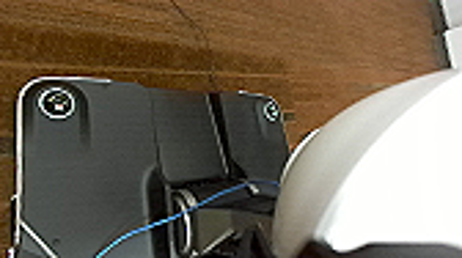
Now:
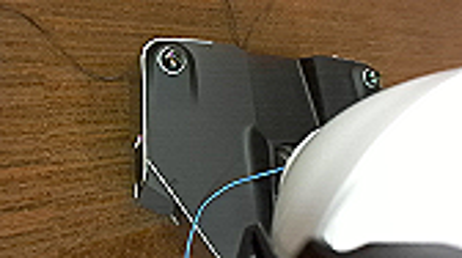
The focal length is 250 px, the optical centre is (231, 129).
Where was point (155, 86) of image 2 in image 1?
[35, 133]
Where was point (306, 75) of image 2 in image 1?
[214, 109]
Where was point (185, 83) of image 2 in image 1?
[74, 127]
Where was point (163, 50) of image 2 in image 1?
[47, 92]
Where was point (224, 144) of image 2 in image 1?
[118, 191]
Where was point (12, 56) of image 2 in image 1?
out of view
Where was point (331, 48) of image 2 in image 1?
[245, 75]
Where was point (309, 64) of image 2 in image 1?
[216, 99]
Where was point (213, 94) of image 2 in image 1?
[108, 138]
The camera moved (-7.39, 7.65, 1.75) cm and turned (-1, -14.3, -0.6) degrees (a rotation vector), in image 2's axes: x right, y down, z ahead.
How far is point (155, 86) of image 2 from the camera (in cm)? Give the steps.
Match in image 1: (35, 133)
Lens distortion: small
Without the rotation = (35, 133) rotated by (1, 14.3, 0.6) degrees = (121, 127)
Shift in y = 127 - 86 = 41 px
Pixels from centre = 127 - 129 = -2 px
Depth = (focal length · move down - pixels from centre · move ahead) / shift = (250 · 7.65 - (-2) · 1.75) / 41 = (1912.5 - (-3.5)) / 41 = 1916 / 41 = 46.7 cm
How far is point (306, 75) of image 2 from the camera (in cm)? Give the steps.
Match in image 1: (214, 109)
Lens distortion: small
Without the rotation = (214, 109) rotated by (1, 14.3, 0.6) degrees = (277, 104)
Shift in x = 277 - 306 = -29 px
Pixels from centre = 277 - 231 = 46 px
Depth = (focal length · move right - pixels from centre · move ahead) / shift = (250 · (-7.39) - 46 · 1.75) / (-29) = (-1847.5 - 80.5) / (-29) = -1928 / (-29) = 66.5 cm
